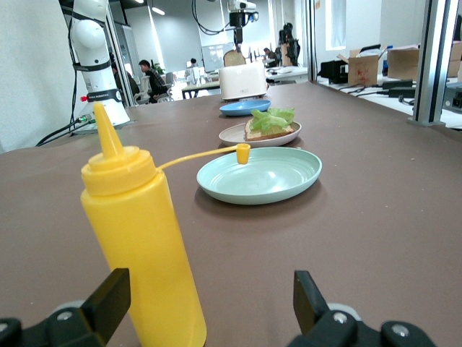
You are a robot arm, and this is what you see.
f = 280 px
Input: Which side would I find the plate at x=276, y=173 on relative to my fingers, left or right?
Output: right
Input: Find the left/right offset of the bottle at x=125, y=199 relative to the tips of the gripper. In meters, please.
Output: left by 0.044
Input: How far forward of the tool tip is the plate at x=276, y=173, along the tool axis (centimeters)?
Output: 30.7
